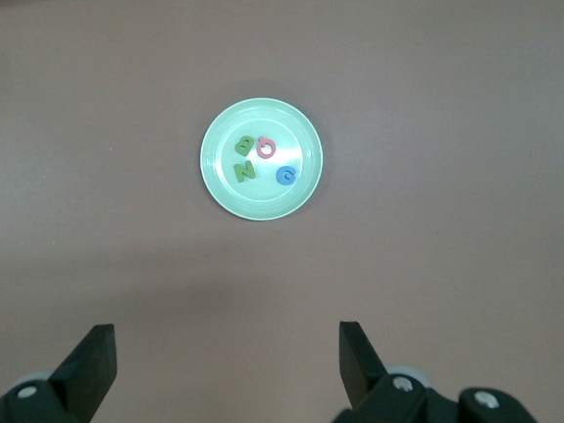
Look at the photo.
<question>For a 40 centimeters opening, is the green plate narrow enough? Answer yes or no.</question>
<answer>yes</answer>
<question>depth from camera for the green plate
I need it in cm.</question>
<answer>about 63.4 centimeters</answer>
